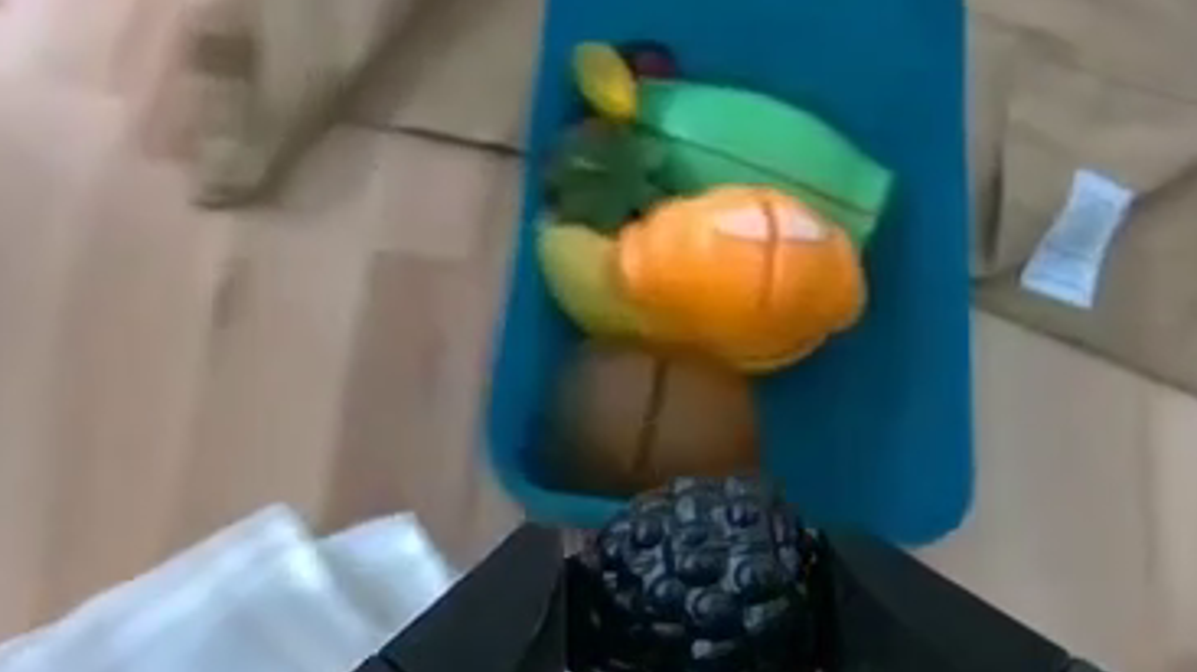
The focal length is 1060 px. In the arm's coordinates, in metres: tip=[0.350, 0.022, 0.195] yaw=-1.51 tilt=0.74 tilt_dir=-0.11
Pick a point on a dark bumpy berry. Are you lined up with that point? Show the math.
Dark bumpy berry: at (693, 579)
Going straight down, the gripper lands at: (707, 579)
Offset right in the picture ≈ -0.004 m
Offset up in the picture ≈ -0.003 m
Picture right, in the arm's axes = (cos(yaw), sin(yaw)) = (cos(-1.51), sin(-1.51)) = (0.061, -0.998)
Picture up, in the arm's axes = (-sin(yaw), cos(yaw)) = (0.998, 0.061)
Move = offset right × picture right + offset up × picture up = -0.004 × (0.061, -0.998) + (-0.003) × (0.998, 0.061) = (-0.003, 0.004) m
New position = tip + move = (0.350, 0.022) + (-0.003, 0.004) = (0.347, 0.026) m
Distance to move = √((-0.003)² + 0.004²) = 0.005 m
Lined up (within 0.02 m)? 0.005 < 0.02, so yes
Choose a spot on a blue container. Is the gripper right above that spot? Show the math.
Blue container: at (810, 14)
Going straight down, the gripper lands at: (707, 579)
Offset right in the picture ≈ 0.077 m
Offset up in the picture ≈ 0.216 m
Picture right, in the arm's axes = (cos(yaw), sin(yaw)) = (cos(-1.51), sin(-1.51)) = (0.061, -0.998)
Picture up, in the arm's axes = (-sin(yaw), cos(yaw)) = (0.998, 0.061)
Move = offset right × picture right + offset up × picture up = 0.077 × (0.061, -0.998) + 0.216 × (0.998, 0.061) = (0.220, -0.064) m
New position = tip + move = (0.350, 0.022) + (0.220, -0.064) = (0.570, -0.042) m
Distance to move = √(0.220² + (-0.064)²) = 0.229 m
Lined up (within 0.02 m)? 0.229 ≥ 0.02, so no
